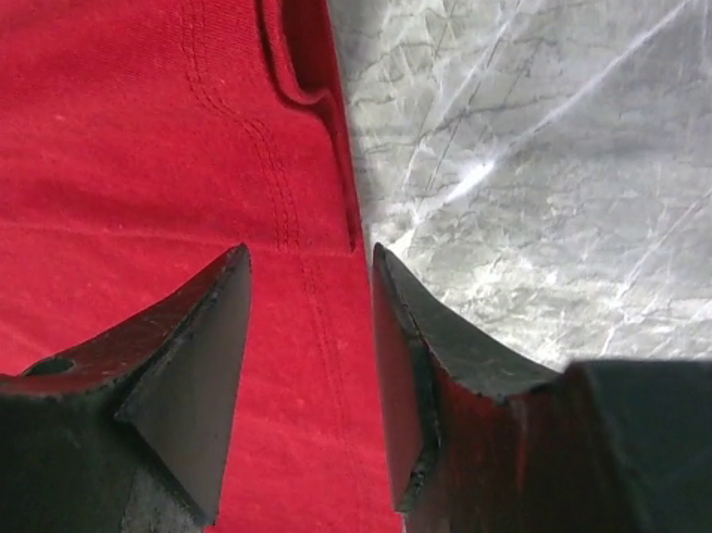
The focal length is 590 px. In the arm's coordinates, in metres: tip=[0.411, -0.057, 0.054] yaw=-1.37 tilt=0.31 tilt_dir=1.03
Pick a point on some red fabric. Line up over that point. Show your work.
Red fabric: pixel (90, 100)
Spot straight below the gripper: (339, 179)
Gap right in the image ≈ -0.072 m
Gap up in the image ≈ 0.022 m
Image right, in the arm's axes = (cos(yaw), sin(yaw)) = (cos(-1.37), sin(-1.37)) = (0.199, -0.980)
Image up, in the arm's axes = (-sin(yaw), cos(yaw)) = (0.980, 0.199)
Move = gap right × image right + gap up × image up = -0.072 × (0.199, -0.980) + 0.022 × (0.980, 0.199) = (0.007, 0.075) m
Target = tip + move = (0.411, -0.057) + (0.007, 0.075) = (0.418, 0.018) m
Distance to move = √(0.007² + 0.075²) = 0.075 m
Already lined up (within 0.02 m)? 0.075 ≥ 0.02, so no
